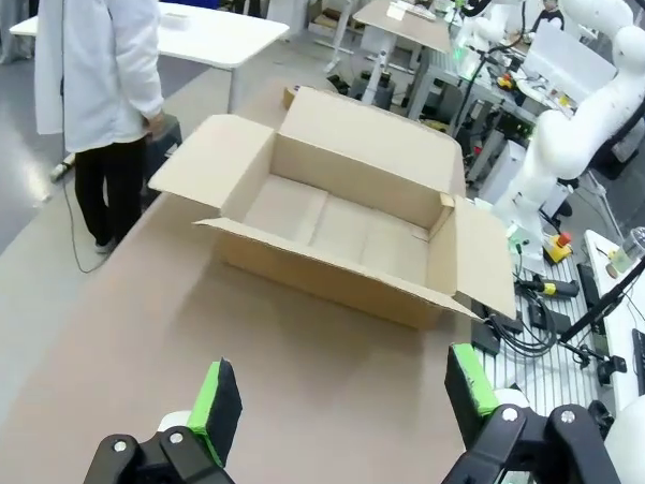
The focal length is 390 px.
Checking: how far is point (208, 79) from my camera right now? Use mm. No need to be exact. 2836 millimeters
What is the range offset of point (566, 68) behind the box at (337, 217)? Use mm. No need to be exact. 1195 millimeters
Now determine: point (435, 266) or point (85, 410), which is farther from the camera? Point (435, 266)
What's the distance from my viewpoint to point (304, 208)? Use mm. No need to be exact. 723 millimeters
